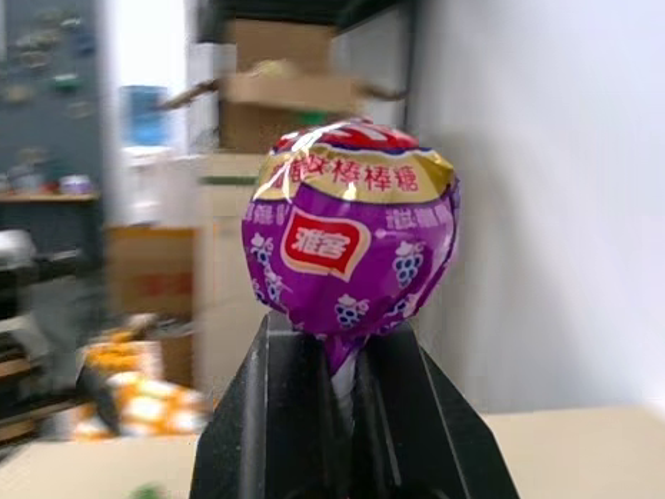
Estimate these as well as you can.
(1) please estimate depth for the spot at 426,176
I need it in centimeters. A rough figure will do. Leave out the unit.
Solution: 7
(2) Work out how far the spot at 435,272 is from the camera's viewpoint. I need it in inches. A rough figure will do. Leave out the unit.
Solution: 3
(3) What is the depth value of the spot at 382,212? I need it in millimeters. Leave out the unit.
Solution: 69
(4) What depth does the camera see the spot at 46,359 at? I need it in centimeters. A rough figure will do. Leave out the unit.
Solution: 28
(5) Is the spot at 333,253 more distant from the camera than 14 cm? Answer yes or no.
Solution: No
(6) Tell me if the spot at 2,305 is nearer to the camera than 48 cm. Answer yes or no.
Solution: Yes
